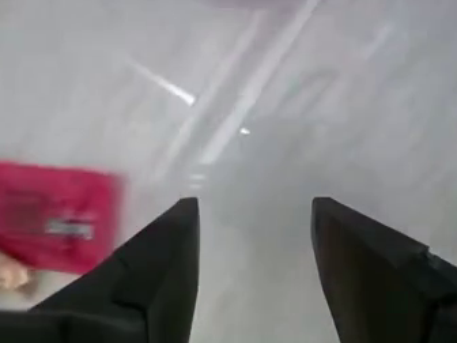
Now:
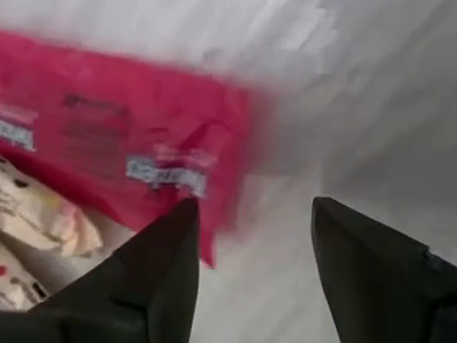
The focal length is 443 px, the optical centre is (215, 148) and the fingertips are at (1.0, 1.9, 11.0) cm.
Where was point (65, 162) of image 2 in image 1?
[6, 230]
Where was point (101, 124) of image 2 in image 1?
[30, 204]
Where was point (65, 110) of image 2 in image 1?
[8, 199]
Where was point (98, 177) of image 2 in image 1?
[29, 235]
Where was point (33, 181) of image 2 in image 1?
out of view
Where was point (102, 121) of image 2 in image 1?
[31, 203]
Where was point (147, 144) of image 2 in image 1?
[58, 212]
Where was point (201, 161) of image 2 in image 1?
[91, 217]
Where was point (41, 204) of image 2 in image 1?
out of view
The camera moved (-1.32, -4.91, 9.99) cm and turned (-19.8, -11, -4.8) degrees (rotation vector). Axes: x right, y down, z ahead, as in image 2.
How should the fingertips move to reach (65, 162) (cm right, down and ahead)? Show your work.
Match in image 1: (6, 230)
Lens distortion: small
Corrected for the turn = (6, 230) rotated by (19.8, 11, 4.8) degrees = (103, 61)
Disparity in y = 61 - 162 = -101 px
Pixels from centre = 61 - 148 = -87 px
Depth = (focal length * move down - pixels from centre * move ahead) / disparity = (443 * (-4.91) - (-87) * 9.99) / (-101) = (-2175.13 - (-869.13)) / (-101) = -1306 / (-101) = 12.9 cm
Right of the camera = (x - centre x) * depth / focal length = (65 - 215) * 12.9 / 443 = -4.4 cm
Down from the camera = (y - centre y) * depth / focal length = (162 - 148) * 12.9 / 443 = 0.4 cm
Offset = (right, down, depth) - fingertips = (-4.4, 0.4, 12.9) - (1.0, 1.9, 11.0) = (-5.4, -1.5, 1.9) cm
Would closing now pinch that exact spot? no
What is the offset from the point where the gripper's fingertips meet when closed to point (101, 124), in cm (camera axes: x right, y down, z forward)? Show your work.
Match in image 1: (30, 204)
Lens distortion: small
Corrected for the turn = (30, 204) rotated by (19.8, 11, 4.8) degrees = (124, 38)
Disparity in y = 38 - 124 = -86 px
Pixels from centre = 38 - 148 = -110 px
Depth = (focal length * move down - pixels from centre * move ahead) / disparity = (443 * (-4.91) - (-110) * 9.99) / (-86) = (-2175.13 - (-1098.9)) / (-86) = -1076.23 / (-86) = 12.5 cm
Right of the camera = (x - centre x) * depth / focal length = (101 - 215) * 12.5 / 443 = -3.2 cm
Down from the camera = (y - centre y) * depth / focal length = (124 - 148) * 12.5 / 443 = -0.7 cm
Offset = (right, down, depth) - fingertips = (-3.2, -0.7, 12.5) - (1.0, 1.9, 11.0) = (-4.2, -2.6, 1.5) cm
Would closing now pinch that exact spot? no
